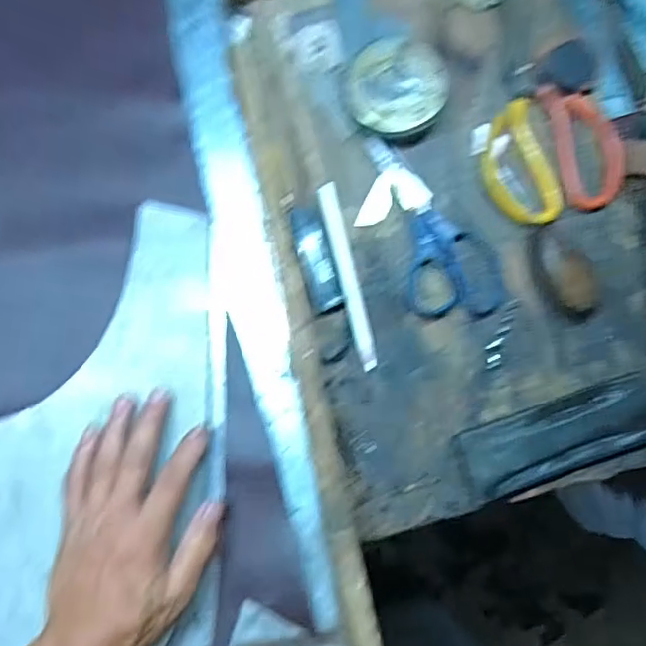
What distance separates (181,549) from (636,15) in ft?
1.76

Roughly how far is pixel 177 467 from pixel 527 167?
1.112 ft

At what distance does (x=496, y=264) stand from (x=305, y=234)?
147 millimetres

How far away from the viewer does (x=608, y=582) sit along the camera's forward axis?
130.5 cm

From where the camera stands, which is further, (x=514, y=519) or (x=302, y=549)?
(x=514, y=519)

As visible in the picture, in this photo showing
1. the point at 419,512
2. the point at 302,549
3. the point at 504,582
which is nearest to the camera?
the point at 302,549

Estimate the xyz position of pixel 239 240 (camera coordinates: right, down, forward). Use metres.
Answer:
(-0.061, -0.060, 0.423)

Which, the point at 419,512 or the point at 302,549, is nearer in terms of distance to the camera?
the point at 302,549

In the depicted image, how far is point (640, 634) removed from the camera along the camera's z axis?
1.29 metres

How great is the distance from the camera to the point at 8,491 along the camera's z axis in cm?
40.3

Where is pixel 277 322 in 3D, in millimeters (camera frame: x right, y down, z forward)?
(-32, 0, 419)

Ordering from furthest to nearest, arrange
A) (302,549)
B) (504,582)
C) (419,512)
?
(504,582)
(419,512)
(302,549)

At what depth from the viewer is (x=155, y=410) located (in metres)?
0.40

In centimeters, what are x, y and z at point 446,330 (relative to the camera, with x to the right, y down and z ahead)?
(9.4, 0.6, 44.6)

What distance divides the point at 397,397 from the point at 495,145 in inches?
8.25

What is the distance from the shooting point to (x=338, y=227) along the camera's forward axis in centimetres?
44.8

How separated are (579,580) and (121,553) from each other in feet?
4.14

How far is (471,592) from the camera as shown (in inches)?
51.83

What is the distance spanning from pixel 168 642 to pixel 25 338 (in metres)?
0.23

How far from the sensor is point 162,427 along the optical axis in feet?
1.31

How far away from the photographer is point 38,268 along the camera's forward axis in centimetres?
42.7

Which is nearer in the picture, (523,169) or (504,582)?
(523,169)

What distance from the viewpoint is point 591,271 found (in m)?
0.45
